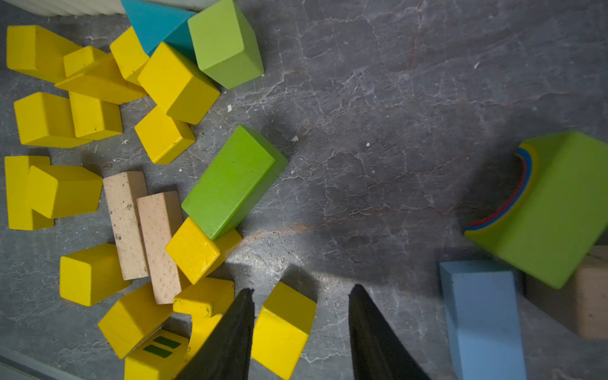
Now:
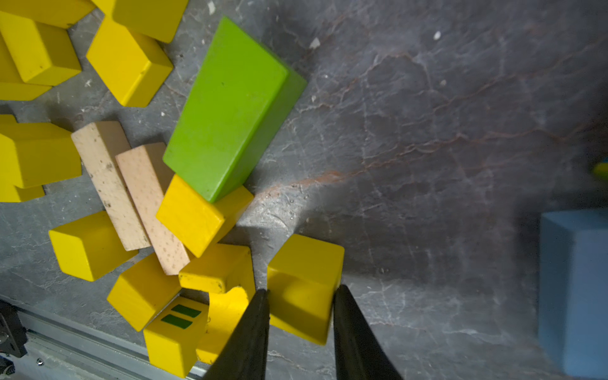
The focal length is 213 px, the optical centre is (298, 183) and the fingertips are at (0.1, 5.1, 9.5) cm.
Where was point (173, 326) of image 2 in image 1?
[154, 355]
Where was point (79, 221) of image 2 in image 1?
[87, 250]
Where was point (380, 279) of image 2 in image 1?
[336, 312]
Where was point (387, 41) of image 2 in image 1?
[339, 143]
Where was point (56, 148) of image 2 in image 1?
[85, 188]
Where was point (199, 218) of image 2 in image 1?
[200, 251]
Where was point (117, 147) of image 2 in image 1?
[138, 191]
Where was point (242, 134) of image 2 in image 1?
[242, 193]
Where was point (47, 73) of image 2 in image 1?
[97, 133]
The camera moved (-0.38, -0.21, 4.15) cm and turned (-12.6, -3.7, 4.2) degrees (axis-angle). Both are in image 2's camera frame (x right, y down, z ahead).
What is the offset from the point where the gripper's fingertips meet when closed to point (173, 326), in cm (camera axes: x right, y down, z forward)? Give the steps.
Match in image 1: (154, 355)
Lens distortion: small
Corrected for the turn = (154, 355) rotated by (12.6, 3.7, -4.2) degrees = (200, 292)
Parallax in y = 292 - 326 = -34 px
Pixels from centre = 292 - 183 = 109 px
Depth = (focal length * move down - pixels from centre * move ahead) / parallax = (213 * (-0.21) - 109 * 4.15) / (-34) = (-44.73 - 452.35) / (-34) = -497.08 / (-34) = 14.6 cm
Right of the camera ≈ -8.6 cm
Down from the camera ≈ 9.1 cm
Offset = (right, down, depth) - fingertips = (-8.6, 9.1, 14.6) - (0.1, 5.1, 9.5) = (-8.7, 4.0, 5.1) cm
Between the fingers? no
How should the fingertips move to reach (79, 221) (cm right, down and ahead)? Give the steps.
Match in image 1: (87, 250)
Lens distortion: small
Corrected for the turn = (87, 250) rotated by (12.6, 3.7, -4.2) degrees = (125, 212)
Parallax in x = 125 - 79 = 46 px
Pixels from centre = 125 - 298 = -173 px
Depth = (focal length * move right - pixels from centre * move ahead) / parallax = (213 * (-0.38) - (-173) * 4.15) / 46 = (-80.94 - (-717.95)) / 46 = 637.01 / 46 = 13.8 cm
Right of the camera ≈ -14.3 cm
Down from the camera ≈ 2.3 cm
Offset = (right, down, depth) - fingertips = (-14.3, 2.3, 13.8) - (0.1, 5.1, 9.5) = (-14.4, -2.8, 4.3) cm
Between the fingers? no
